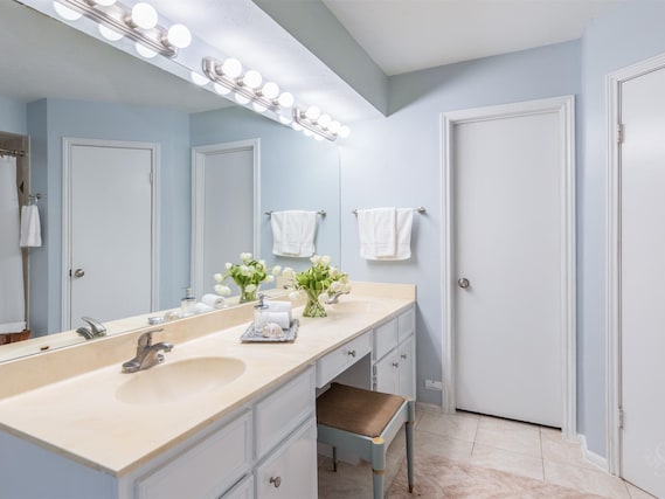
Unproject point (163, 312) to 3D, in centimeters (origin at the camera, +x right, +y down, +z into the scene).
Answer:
(-66, 25, 148)

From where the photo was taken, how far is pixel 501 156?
239cm

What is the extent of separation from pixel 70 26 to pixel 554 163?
7.92ft

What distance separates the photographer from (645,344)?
173cm

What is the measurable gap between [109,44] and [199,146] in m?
0.48

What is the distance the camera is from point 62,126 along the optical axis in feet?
3.88

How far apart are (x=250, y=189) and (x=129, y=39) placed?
33.0 inches

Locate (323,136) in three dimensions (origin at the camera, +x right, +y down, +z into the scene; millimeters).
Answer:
(-61, -762, 2528)

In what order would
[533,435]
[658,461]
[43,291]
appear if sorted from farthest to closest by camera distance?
[533,435]
[658,461]
[43,291]

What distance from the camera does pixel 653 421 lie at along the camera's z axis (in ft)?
5.58

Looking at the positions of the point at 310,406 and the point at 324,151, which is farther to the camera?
the point at 324,151

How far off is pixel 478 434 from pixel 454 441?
19 cm

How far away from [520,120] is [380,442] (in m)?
2.04

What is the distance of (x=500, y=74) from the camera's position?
2328 mm

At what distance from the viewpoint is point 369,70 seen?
92.2 inches

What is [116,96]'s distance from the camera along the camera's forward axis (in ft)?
4.33

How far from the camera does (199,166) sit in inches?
66.2

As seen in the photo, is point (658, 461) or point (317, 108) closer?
point (658, 461)

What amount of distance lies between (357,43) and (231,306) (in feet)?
5.37

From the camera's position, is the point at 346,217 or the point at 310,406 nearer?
the point at 310,406

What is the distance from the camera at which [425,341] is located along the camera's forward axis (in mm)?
2538

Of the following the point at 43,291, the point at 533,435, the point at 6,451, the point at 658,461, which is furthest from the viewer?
the point at 533,435

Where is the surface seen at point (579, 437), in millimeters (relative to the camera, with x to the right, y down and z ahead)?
(1434, 1092, 2170)
